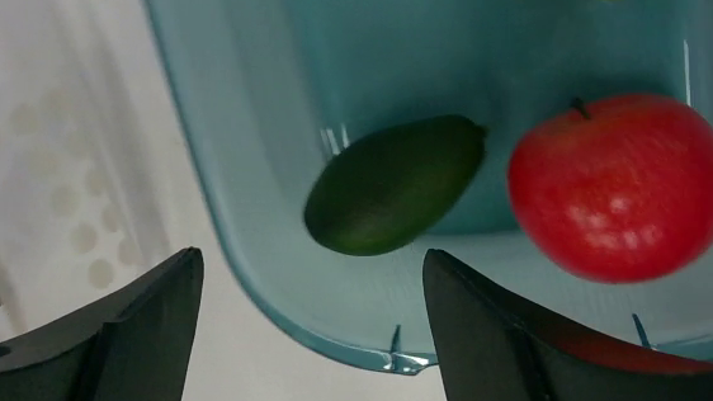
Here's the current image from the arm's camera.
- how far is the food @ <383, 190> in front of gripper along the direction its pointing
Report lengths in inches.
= 2.9
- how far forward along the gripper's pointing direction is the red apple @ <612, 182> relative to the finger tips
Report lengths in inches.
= 1.4
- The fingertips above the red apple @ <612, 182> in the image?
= no
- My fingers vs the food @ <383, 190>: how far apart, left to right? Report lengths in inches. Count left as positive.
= -1.3
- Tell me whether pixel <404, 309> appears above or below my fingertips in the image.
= below
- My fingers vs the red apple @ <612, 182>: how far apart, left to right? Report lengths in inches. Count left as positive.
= -4.3
